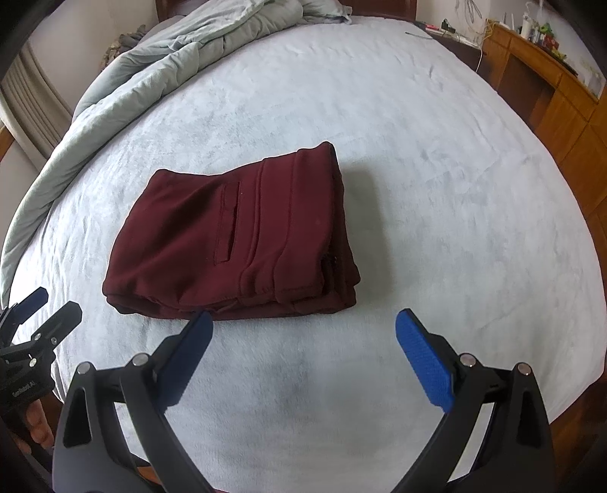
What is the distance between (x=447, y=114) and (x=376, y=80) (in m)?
0.20

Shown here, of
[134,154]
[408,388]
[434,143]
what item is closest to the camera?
[408,388]

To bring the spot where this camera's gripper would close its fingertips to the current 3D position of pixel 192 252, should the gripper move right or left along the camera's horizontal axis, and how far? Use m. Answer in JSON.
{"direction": "left", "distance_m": 0.125}

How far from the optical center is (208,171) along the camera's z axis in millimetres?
382

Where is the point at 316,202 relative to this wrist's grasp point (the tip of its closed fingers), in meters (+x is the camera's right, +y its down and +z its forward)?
(0.011, -0.084, 0.097)

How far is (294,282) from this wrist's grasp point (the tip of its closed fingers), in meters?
0.07

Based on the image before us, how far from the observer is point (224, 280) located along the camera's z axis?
0.22 metres

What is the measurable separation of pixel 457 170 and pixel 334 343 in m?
0.35

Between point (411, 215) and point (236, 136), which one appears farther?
point (236, 136)

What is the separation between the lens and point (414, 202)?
0.31 m

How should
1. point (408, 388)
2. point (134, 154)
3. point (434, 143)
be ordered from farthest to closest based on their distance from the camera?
1. point (134, 154)
2. point (434, 143)
3. point (408, 388)

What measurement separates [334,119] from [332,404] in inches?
18.52

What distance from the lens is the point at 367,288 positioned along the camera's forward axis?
0.27 metres

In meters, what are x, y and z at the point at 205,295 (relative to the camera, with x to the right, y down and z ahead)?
(-0.100, 0.045, 0.220)

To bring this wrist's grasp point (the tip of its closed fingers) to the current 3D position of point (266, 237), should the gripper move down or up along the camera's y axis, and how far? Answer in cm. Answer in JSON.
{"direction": "up", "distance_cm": 4.9}

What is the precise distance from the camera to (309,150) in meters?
0.26

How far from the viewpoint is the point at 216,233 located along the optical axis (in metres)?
0.25

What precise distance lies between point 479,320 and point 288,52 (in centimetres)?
90.9

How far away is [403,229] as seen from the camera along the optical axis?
0.29 meters

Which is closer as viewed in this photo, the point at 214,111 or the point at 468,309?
the point at 468,309

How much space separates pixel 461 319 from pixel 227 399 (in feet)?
0.98

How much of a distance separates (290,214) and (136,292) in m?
0.20

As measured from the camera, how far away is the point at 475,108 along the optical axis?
0.41m

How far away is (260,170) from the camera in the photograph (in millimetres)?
266

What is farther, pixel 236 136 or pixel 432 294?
pixel 236 136

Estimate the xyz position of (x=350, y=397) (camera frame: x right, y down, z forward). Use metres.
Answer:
(0.051, 0.163, 0.220)

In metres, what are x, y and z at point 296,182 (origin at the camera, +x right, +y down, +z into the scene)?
(-0.009, -0.073, 0.242)
